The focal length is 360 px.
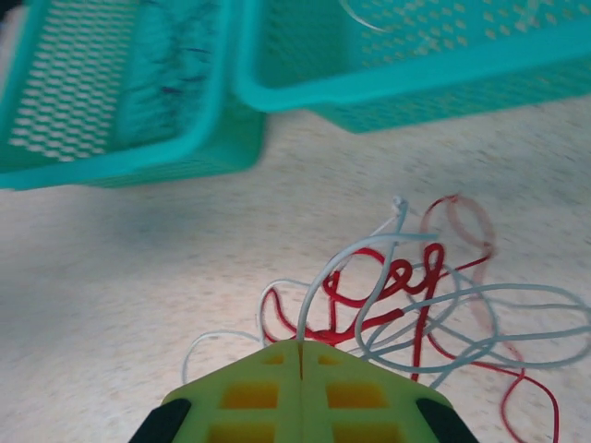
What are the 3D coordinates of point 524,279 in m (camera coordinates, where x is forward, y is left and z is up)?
(0.209, -0.133, -0.032)

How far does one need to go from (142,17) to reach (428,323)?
47.6cm

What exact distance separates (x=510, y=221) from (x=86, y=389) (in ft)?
1.244

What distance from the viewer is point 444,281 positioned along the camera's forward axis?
22.7cm

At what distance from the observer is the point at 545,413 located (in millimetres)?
189

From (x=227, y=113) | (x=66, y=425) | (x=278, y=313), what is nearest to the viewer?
(x=227, y=113)

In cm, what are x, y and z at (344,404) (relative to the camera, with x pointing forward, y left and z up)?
(7.3, -1.0, -3.6)

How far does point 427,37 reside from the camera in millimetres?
274

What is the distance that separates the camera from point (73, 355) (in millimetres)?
352

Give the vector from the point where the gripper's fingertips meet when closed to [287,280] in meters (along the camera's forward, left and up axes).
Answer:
(0.181, 0.008, -0.007)

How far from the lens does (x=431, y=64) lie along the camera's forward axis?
15.5 cm

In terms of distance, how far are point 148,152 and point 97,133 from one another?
0.718ft

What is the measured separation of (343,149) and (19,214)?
0.435m

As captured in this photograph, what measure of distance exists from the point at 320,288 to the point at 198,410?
205 millimetres

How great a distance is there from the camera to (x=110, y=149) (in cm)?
39.9

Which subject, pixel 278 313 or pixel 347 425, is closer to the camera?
pixel 347 425

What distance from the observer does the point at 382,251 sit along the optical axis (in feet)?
0.814

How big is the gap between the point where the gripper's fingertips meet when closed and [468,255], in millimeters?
170

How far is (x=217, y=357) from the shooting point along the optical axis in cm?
28.3

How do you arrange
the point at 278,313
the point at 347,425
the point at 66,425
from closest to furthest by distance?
1. the point at 347,425
2. the point at 278,313
3. the point at 66,425

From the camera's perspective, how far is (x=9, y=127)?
327mm

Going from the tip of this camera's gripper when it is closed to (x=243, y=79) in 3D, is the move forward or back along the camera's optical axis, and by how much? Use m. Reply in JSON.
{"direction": "forward", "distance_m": 0.108}

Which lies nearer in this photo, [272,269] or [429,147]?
[429,147]

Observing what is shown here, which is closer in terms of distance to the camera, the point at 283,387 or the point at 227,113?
the point at 283,387

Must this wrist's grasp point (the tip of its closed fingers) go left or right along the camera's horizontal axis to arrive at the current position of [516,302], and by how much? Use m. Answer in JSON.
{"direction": "right", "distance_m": 0.126}

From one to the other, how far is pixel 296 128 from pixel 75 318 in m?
0.293

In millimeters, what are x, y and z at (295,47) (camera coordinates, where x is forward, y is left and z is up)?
(244, 1, 121)
